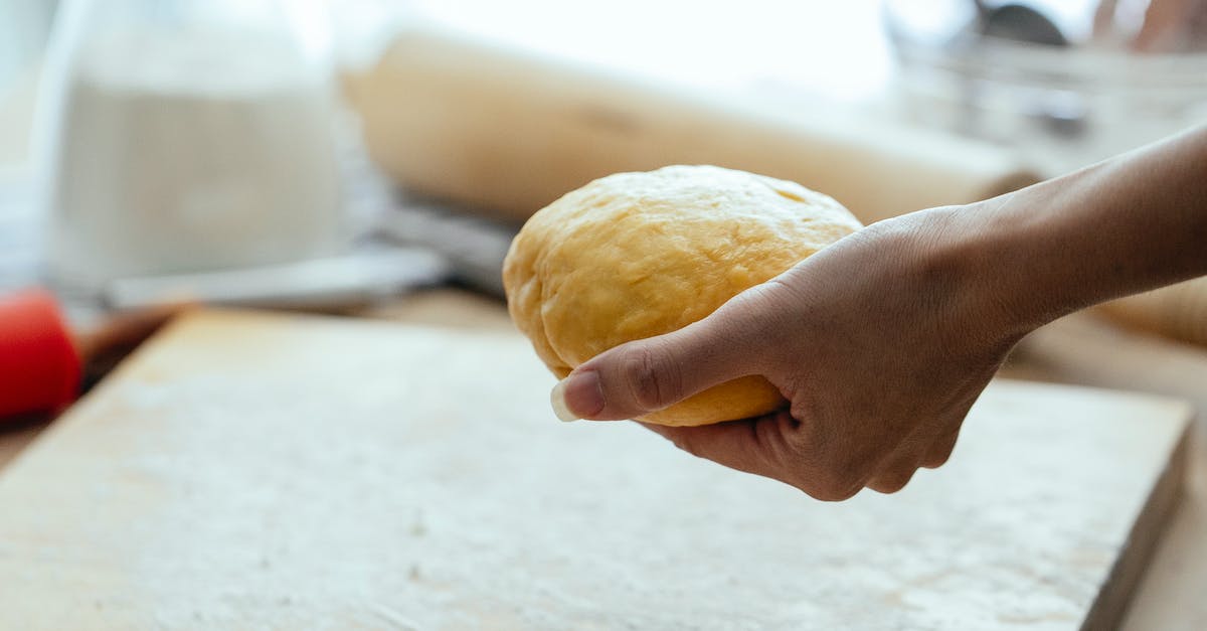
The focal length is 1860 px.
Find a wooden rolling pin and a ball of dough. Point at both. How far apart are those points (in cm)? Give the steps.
Wooden rolling pin: pixel (629, 126), depth ≈ 82.3 cm
Ball of dough: pixel (660, 268), depth ≈ 46.9 cm
Difference across the image ≈ 7.2 cm
Depth difference = 82.3 − 46.9 = 35.4 cm
Total distance = √(difference across the image² + depth difference²) = √(7.2² + 35.4²) = 36.1 cm
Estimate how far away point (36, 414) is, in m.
0.688
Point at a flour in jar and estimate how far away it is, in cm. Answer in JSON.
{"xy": [189, 157], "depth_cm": 72.7}
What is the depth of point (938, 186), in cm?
72.8
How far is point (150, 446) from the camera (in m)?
0.638
